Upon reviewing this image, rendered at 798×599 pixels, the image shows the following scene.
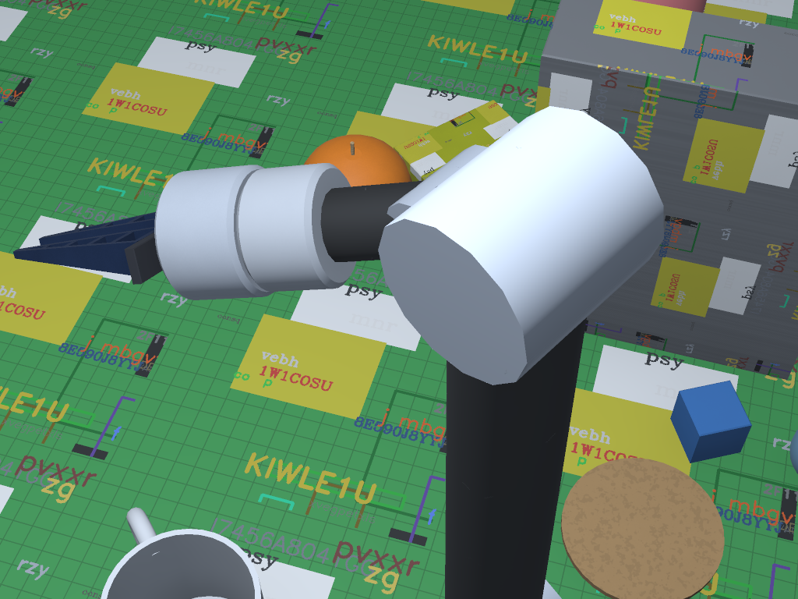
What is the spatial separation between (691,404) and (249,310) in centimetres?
29.3

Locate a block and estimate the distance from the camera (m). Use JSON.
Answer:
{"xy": [710, 421], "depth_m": 0.695}

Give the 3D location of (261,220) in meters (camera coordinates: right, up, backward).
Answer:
(-0.072, 0.041, -0.614)

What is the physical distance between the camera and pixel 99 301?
0.80m

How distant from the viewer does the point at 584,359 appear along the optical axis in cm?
76.3

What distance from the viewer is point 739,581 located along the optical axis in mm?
668

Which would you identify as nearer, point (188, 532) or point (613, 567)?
point (188, 532)

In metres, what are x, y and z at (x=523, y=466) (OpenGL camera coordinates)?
(0.039, -0.052, -0.370)

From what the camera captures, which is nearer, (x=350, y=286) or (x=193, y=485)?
(x=193, y=485)

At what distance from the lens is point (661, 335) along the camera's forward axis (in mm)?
754

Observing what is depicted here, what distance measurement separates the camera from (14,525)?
2.280 feet

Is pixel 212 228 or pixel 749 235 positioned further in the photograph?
pixel 749 235

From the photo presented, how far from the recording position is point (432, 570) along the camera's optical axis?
674 millimetres

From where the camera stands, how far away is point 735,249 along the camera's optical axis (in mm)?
674

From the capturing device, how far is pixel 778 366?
0.74m

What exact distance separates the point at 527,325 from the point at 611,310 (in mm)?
474

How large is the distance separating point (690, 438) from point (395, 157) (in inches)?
10.45

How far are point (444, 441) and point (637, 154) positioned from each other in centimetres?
21.3

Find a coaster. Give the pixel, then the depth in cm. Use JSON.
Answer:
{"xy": [642, 530], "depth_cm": 68.4}
